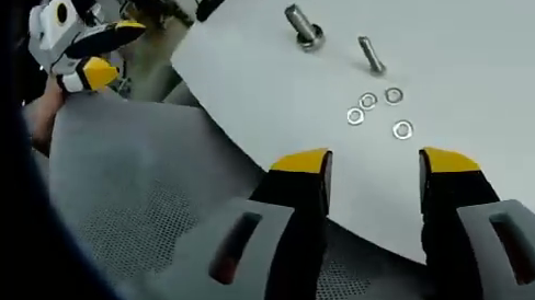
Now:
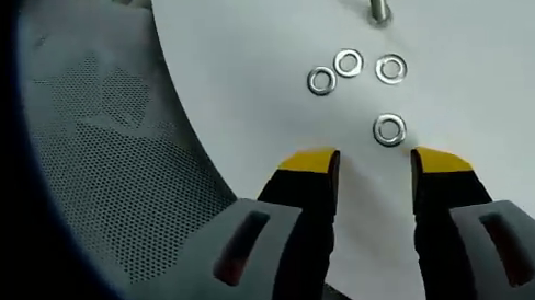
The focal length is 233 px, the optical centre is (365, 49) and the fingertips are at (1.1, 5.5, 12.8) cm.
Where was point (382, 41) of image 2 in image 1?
[384, 83]
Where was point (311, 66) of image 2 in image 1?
[347, 109]
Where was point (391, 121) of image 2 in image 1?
[403, 126]
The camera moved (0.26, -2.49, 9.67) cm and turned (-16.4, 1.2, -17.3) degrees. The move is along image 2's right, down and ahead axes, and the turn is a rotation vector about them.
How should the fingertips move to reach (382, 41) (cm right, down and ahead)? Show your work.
Match in image 1: (384, 83)
Lens distortion: small
With the camera's turn undone = (384, 83) rotated by (16.4, -1.2, 17.3) degrees = (378, 20)
Shift in y = 20 - 41 = -21 px
Pixels from centre = 20 - 49 = -29 px
Depth = (focal length · move down - pixels from centre · move ahead) / shift = (233 · (-2.49) - (-29) · 9.67) / (-21) = (-580.17 - (-280.43)) / (-21) = -299.74 / (-21) = 14.3 cm
Right of the camera = (x - centre x) · depth / focal length = (382 - 365) · 14.3 / 233 = 1.0 cm
Down from the camera = (y - centre y) · depth / focal length = (41 - 49) · 14.3 / 233 = -0.5 cm
From the fingertips = (right, down, depth) - fingertips = (1.0, -0.5, 14.3) - (1.1, 5.5, 12.8) = (-0.1, -6.0, 1.5) cm
Between the fingers? no
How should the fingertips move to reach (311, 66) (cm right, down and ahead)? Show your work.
Match in image 1: (347, 109)
Lens distortion: too large to triangulate
Depth ≈ 15.0 cm
Right of the camera = (x - centre x) · depth / focal length = (311 - 365) · 15.0 / 233 = -3.5 cm
Down from the camera = (y - centre y) · depth / focal length = (66 - 49) · 15.0 / 233 = 1.1 cm
From the fingertips = (right, down, depth) - fingertips = (-3.5, 1.1, 15.0) - (1.1, 5.5, 12.8) = (-4.6, -4.4, 2.2) cm
Between the fingers? no
